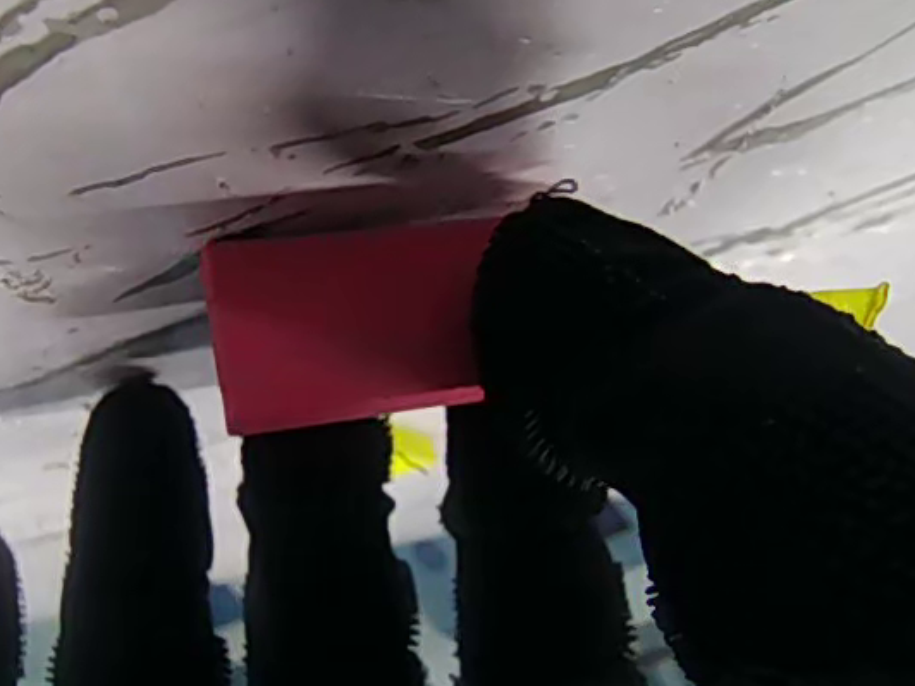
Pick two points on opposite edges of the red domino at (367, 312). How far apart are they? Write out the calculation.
True size ≈ 2.1 cm
Edges: (358, 229), (380, 417)
Size in the image = √((380 - 358)² + (417 - 229)²) = 189 px
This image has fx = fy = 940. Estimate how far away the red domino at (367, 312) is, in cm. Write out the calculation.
Distance from the camera = focal length × true size / size in the image = 940 × 2.1 / 189 = 10.4 cm
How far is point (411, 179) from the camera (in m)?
0.10
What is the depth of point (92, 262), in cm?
9.9
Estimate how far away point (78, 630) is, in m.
0.12
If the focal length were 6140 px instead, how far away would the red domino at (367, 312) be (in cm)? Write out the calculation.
Distance from the camera = focal length × true size / size in the image = 6140 × 2.1 / 189 = 68.2 cm
